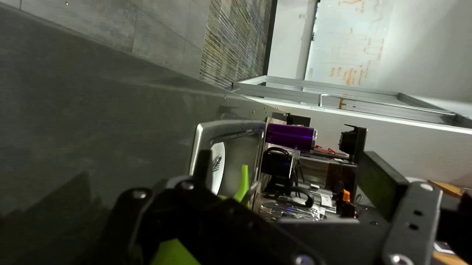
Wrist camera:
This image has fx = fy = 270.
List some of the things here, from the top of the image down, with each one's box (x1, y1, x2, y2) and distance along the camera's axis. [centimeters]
1. whiteboard: [305, 0, 395, 88]; 474.4 cm
2. metal sink: [189, 120, 266, 197]; 80.5 cm
3. purple canister: [266, 123, 317, 152]; 86.9 cm

